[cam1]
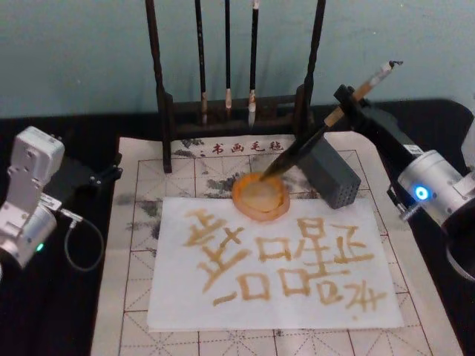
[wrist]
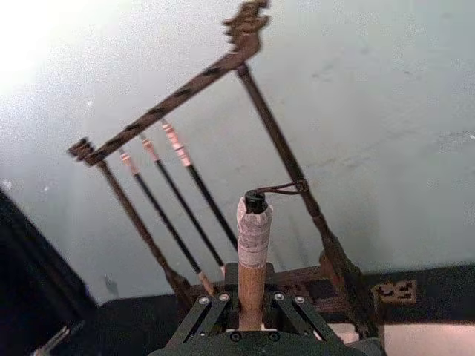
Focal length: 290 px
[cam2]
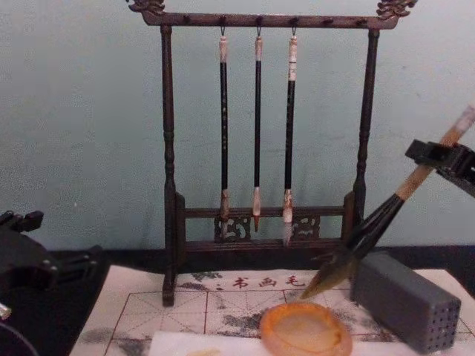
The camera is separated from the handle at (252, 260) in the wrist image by 123 mm.
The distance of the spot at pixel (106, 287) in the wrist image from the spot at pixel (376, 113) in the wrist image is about 869 mm.
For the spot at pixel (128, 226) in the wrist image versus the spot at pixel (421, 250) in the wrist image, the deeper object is the spot at pixel (128, 226) in the wrist image.
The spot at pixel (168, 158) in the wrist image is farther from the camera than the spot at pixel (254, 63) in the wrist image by 142 mm.
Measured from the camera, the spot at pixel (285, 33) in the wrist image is 333 mm away.
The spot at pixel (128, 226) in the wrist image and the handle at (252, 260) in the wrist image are 605 mm apart.
